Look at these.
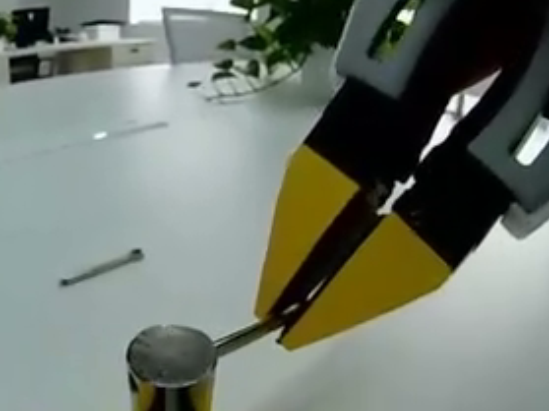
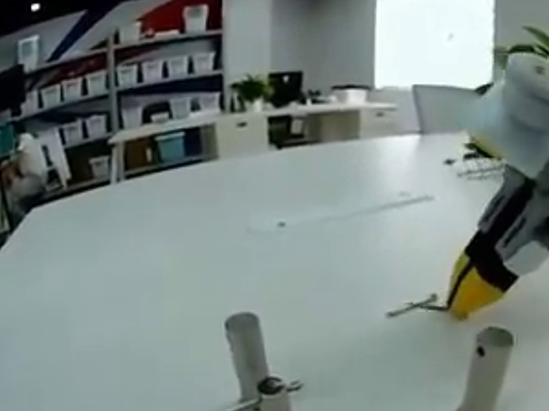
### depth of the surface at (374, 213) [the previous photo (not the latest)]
111mm

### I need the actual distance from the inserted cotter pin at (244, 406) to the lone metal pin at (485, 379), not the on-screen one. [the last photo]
141mm

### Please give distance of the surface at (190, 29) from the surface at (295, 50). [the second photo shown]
1605mm

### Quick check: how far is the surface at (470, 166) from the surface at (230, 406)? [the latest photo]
786mm

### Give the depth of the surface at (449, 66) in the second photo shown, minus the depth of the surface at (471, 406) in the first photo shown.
3095mm

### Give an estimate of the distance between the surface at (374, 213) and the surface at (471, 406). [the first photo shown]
116mm

